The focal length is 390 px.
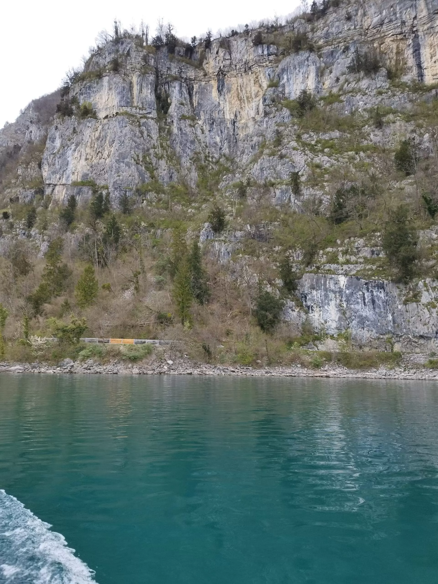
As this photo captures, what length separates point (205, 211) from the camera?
6712 cm

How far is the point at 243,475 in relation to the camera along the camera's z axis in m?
7.94

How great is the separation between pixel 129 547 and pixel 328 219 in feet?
171

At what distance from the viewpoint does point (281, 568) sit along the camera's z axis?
451cm

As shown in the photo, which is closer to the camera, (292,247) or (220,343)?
(220,343)

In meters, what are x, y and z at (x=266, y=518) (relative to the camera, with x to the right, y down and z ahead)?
(0.72, 3.47, 5.90)

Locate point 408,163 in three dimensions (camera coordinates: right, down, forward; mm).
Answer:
(27822, -18832, 56531)

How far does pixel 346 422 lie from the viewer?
13672mm

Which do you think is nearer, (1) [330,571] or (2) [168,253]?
(1) [330,571]

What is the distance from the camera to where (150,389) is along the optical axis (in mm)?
23719

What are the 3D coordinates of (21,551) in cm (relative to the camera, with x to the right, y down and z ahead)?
(-240, 316, 470)

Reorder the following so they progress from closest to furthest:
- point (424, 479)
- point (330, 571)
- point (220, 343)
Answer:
point (330, 571) < point (424, 479) < point (220, 343)

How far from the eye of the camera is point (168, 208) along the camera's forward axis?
7169 cm

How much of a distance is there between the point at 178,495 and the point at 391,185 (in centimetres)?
5721

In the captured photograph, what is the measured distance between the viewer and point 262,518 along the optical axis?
5.92 metres

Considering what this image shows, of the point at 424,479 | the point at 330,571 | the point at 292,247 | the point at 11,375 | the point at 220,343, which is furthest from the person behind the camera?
the point at 292,247

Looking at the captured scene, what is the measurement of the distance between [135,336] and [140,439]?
110ft

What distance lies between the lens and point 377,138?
2576 inches

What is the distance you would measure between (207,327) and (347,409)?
86.7 ft

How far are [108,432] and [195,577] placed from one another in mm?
7933

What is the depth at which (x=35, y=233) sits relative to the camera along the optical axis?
237 ft

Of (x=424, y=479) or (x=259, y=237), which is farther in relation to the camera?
(x=259, y=237)

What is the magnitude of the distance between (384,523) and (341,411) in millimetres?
10624
